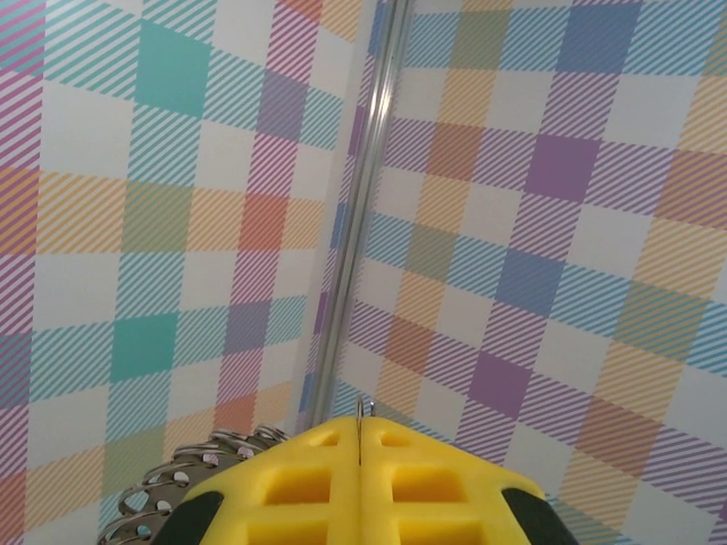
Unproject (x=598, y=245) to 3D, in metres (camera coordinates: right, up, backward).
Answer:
(0.341, 0.040, -0.627)

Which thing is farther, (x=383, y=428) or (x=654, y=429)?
(x=654, y=429)

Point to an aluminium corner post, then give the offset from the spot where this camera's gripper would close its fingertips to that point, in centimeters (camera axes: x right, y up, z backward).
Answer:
[366, 193], offset (1.7, 18.6, -74.4)

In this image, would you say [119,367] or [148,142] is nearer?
[148,142]

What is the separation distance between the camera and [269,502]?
0.071m

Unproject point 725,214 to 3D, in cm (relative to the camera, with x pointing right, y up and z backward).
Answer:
(45.1, 7.4, -54.1)

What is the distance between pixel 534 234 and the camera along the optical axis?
2.226 feet

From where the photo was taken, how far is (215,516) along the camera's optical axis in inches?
2.32

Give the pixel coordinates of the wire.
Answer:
[360,411]

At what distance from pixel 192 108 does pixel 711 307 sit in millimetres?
698

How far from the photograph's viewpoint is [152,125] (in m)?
0.520

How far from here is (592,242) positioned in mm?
631

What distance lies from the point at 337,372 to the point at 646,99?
70.0cm

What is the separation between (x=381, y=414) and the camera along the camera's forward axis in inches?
34.38

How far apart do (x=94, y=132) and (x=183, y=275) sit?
0.212 m

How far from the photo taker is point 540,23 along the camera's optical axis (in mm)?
651

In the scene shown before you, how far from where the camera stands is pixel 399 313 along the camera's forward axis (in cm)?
83.5

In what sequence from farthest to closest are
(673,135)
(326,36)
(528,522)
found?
(326,36) → (673,135) → (528,522)

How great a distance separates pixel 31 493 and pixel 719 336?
34.15 inches
